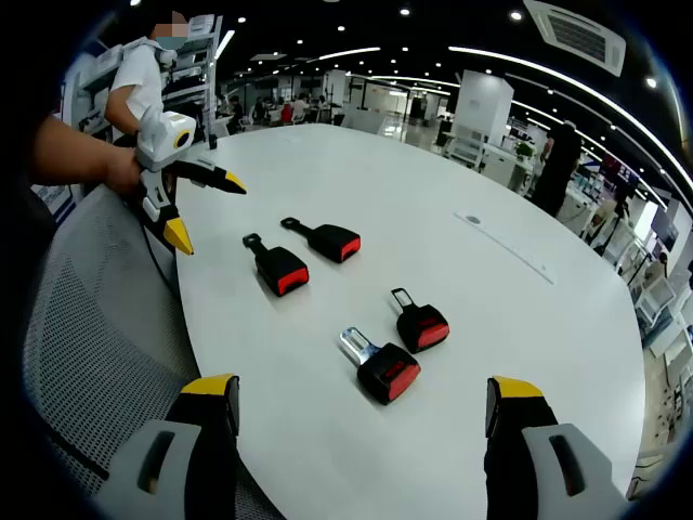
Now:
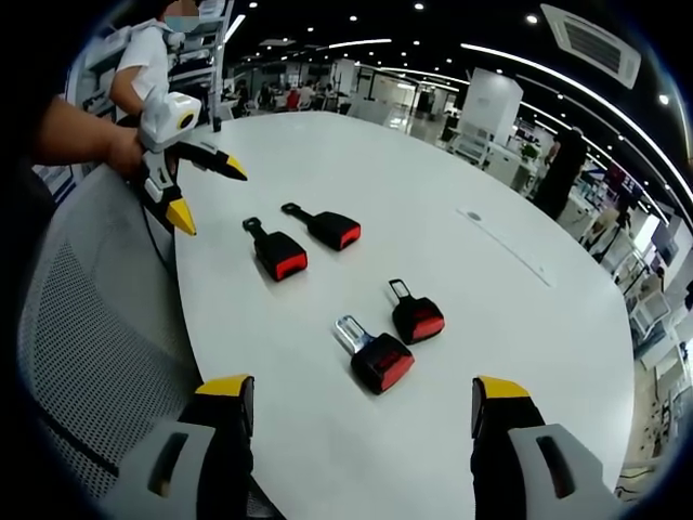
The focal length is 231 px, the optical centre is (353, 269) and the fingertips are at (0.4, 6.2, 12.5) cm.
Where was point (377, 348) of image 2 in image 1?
[382, 358]
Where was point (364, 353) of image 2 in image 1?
[370, 364]
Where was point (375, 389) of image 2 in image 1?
[382, 399]
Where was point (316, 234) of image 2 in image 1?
[317, 247]
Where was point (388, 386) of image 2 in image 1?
[395, 396]
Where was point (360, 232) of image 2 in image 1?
[360, 243]
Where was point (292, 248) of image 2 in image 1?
[294, 263]
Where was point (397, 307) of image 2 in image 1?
[401, 316]
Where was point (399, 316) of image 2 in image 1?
[403, 325]
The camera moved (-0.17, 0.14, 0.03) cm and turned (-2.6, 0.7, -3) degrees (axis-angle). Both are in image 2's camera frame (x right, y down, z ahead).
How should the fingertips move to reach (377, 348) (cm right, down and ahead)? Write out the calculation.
Match in image 1: (382, 358)
Lens distortion: small
Corrected for the turn = (382, 358) rotated by (2.6, -0.7, 3) degrees = (374, 347)
Parallax in x = 374 − 377 = -3 px, too small to triangulate
Depth by eye ≈ 21.8 cm
Right of the camera ≈ 2.3 cm
Down from the camera ≈ 7.8 cm
Offset = (right, down, depth) − fingertips = (2.3, 7.8, 21.8) − (0.4, 6.2, 12.5) = (1.9, 1.6, 9.3) cm
Would the fingertips close on that exact spot? no
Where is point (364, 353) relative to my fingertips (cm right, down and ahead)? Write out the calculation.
Match in image 1: (370, 364)
Lens distortion: small
Corrected for the turn = (370, 364) rotated by (2.6, -0.7, 3) degrees = (362, 353)
Parallax in x = 362 − 364 = -2 px, too small to triangulate
Depth by eye ≈ 21.5 cm
Right of the camera ≈ 1.1 cm
Down from the camera ≈ 8.2 cm
Offset = (right, down, depth) − fingertips = (1.1, 8.2, 21.5) − (0.4, 6.2, 12.5) = (0.7, 2.0, 9.0) cm
Would the fingertips close on that exact spot? no
